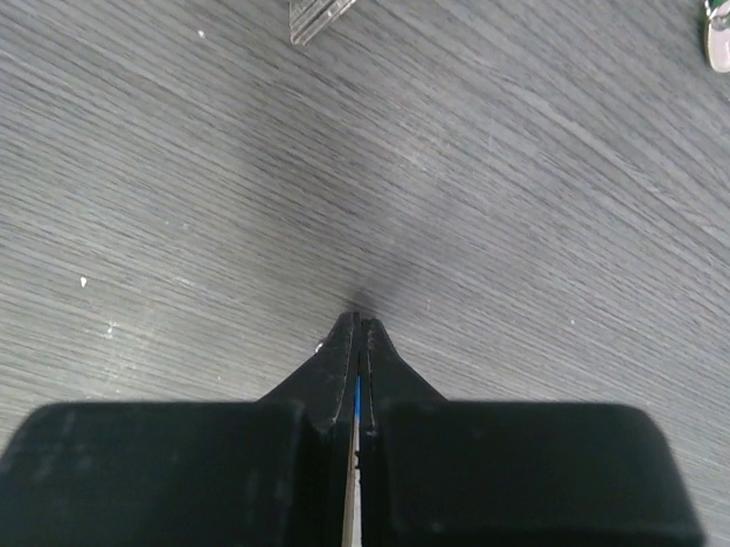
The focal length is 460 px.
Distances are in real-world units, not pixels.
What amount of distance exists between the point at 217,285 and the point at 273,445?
0.365ft

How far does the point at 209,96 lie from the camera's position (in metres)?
0.107

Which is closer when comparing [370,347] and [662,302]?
[370,347]

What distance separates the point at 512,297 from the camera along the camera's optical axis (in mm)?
153

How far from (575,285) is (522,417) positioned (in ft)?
0.440

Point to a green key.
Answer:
(724, 34)

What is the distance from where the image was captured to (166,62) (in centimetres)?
10.3

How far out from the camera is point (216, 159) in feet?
0.381

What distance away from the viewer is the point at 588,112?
0.120 meters

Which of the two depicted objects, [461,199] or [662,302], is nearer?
[461,199]

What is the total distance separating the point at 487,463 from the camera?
0.031 meters

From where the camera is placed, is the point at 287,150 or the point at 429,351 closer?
the point at 287,150

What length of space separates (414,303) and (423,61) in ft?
0.240

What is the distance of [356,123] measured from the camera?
0.115 meters

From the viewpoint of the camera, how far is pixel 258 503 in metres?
0.030

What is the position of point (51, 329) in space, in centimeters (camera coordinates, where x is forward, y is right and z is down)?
(13.9, -9.6, 1.7)

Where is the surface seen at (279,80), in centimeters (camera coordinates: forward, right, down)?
(10.7, -2.0, -4.6)
